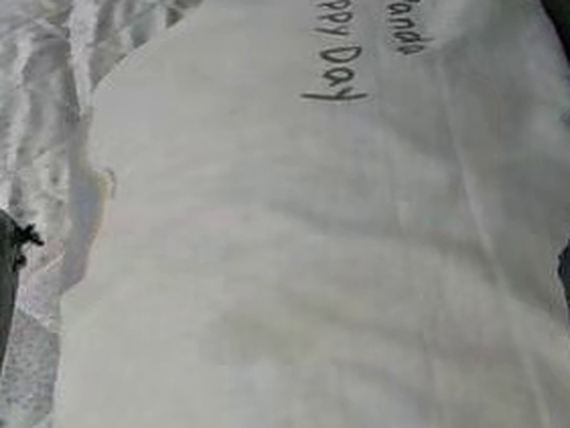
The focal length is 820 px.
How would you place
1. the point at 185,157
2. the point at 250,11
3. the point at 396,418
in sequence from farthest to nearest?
the point at 250,11 > the point at 185,157 > the point at 396,418

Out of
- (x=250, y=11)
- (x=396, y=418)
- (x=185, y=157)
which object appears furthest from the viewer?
(x=250, y=11)

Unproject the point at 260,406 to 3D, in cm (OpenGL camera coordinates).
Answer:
(-0.9, -7.1, -30.7)

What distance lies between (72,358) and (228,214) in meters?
0.10

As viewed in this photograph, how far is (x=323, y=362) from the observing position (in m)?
0.31

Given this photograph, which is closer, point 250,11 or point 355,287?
point 355,287

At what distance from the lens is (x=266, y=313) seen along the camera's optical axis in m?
0.33

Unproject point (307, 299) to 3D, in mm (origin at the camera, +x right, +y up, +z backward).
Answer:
(9, -34, -331)

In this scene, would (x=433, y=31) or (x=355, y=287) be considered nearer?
(x=355, y=287)

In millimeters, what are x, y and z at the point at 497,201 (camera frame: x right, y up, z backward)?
(89, 5, -356)

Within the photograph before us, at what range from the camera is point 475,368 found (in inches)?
11.80

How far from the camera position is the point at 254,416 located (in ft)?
1.00

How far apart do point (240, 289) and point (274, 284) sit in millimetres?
15

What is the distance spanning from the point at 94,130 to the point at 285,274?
8.98 inches

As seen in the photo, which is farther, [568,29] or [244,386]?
[568,29]

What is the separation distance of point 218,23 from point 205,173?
0.16 metres

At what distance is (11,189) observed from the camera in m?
0.65

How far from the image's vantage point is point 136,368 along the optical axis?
0.35 meters

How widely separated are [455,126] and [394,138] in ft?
0.10

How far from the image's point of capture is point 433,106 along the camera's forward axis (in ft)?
1.33

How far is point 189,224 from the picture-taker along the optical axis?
15.13 inches

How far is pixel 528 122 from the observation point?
0.41 metres

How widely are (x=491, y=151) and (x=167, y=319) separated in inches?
6.46
